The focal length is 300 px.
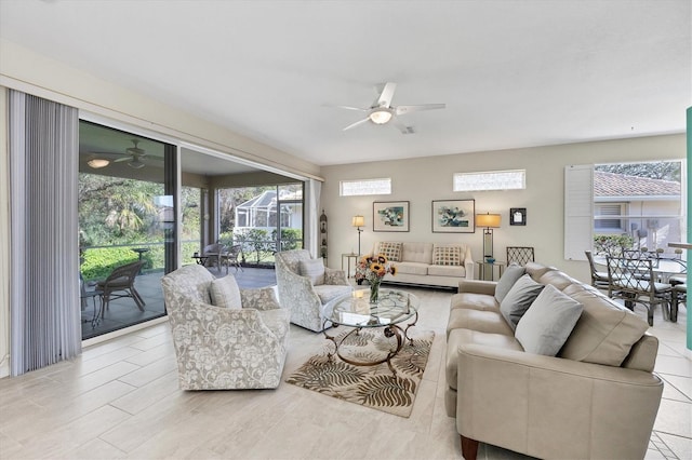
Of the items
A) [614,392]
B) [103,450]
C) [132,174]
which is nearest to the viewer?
[614,392]

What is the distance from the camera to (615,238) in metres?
5.26

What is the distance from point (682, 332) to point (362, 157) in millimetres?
5437

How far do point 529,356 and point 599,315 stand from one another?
429 mm

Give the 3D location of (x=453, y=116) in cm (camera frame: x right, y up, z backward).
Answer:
(144, 153, -399)

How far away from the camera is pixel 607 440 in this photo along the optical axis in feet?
4.54

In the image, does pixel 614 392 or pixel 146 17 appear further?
pixel 146 17

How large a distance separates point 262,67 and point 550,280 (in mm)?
3228

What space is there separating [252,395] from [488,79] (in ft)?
11.7

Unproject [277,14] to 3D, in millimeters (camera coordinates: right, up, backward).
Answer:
(-477, 1500, -2074)

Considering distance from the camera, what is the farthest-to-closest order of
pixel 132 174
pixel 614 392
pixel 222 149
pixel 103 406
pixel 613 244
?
pixel 613 244 → pixel 222 149 → pixel 132 174 → pixel 103 406 → pixel 614 392

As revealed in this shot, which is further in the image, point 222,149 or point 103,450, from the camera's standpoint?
point 222,149

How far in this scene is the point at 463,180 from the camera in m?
6.12

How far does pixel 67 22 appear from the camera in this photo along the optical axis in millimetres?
2178

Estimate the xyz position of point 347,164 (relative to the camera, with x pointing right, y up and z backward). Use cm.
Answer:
(4, 156, -713)

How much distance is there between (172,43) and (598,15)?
10.4 feet

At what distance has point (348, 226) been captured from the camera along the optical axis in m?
7.19

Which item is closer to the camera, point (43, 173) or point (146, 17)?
point (146, 17)

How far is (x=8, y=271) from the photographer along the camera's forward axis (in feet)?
8.03

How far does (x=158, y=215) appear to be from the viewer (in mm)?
3783

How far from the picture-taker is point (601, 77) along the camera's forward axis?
2936mm

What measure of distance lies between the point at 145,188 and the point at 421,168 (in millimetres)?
5014

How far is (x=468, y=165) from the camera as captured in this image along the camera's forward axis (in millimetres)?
6043
